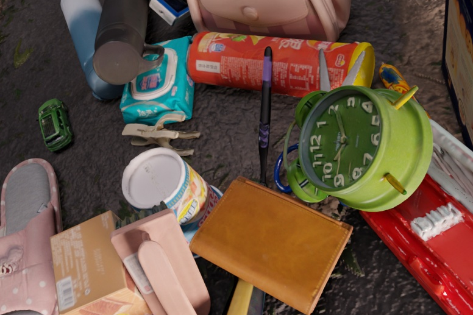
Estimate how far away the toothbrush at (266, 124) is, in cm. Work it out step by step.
Edge pixels: (267, 46), (262, 184)
True span across the line of sight ≈ 15.5 cm
Apparent span = √((267 − 262)² + (184 − 46)²) = 138 px
Focal length ≈ 560 px
Depth = focal length × true span / apparent span = 560 × 15.5 / 138 = 62.9 cm
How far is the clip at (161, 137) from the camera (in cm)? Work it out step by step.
Edge pixels: (128, 123), (196, 138)
True span across the line of sight ≈ 8.7 cm
Apparent span = √((196 − 128)² + (138 − 123)²) = 70 px
Depth = focal length × true span / apparent span = 560 × 8.7 / 70 = 69.6 cm
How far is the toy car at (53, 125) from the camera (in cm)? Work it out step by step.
Edge pixels: (49, 100), (61, 150)
True span across the line of sight ≈ 7.5 cm
Apparent span = √((61 − 49)² + (150 − 100)²) = 51 px
Depth = focal length × true span / apparent span = 560 × 7.5 / 51 = 82.4 cm
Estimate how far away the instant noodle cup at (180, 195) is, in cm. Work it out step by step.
Edge pixels: (129, 162), (208, 215)
True span across the line of sight ≈ 10.3 cm
Apparent span = √((208 − 129)² + (215 − 162)²) = 95 px
Depth = focal length × true span / apparent span = 560 × 10.3 / 95 = 60.7 cm
